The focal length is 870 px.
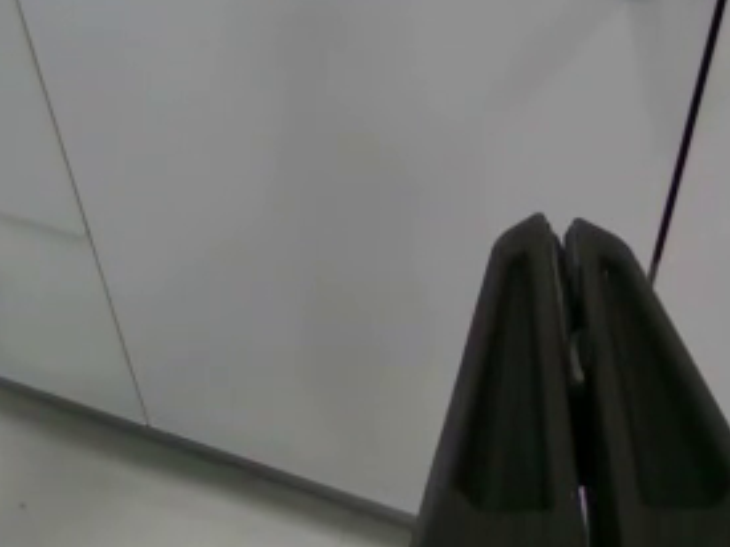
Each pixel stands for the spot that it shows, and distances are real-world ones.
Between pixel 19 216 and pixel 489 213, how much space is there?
1.185 ft

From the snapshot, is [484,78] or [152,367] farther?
[152,367]

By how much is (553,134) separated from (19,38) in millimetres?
325

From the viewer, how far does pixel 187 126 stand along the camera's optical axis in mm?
537

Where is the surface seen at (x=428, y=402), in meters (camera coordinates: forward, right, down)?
(0.613, 0.047, 0.091)

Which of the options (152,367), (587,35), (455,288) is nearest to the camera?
(587,35)

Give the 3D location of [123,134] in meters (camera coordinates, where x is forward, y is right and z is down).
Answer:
(0.566, -0.144, -0.085)

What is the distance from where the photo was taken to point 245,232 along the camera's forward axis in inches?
22.66

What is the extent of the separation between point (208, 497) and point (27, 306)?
0.798ft

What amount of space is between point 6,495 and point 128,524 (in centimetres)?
12.3

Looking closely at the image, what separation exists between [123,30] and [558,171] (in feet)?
0.84

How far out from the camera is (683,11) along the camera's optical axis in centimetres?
36.0

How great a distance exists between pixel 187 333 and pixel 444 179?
10.85 inches

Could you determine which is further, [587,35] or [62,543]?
[62,543]

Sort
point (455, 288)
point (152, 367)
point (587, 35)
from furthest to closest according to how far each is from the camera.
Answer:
point (152, 367), point (455, 288), point (587, 35)

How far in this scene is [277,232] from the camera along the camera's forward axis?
56.3 cm

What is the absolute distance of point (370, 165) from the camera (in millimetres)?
498

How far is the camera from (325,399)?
65.6 centimetres

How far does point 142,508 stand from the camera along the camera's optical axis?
0.84 m

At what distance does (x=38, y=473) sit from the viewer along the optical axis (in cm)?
87.9

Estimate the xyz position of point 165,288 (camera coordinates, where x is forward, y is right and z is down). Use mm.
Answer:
(648, -136, 11)

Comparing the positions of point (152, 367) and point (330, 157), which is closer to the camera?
point (330, 157)

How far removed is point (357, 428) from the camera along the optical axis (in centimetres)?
66.6
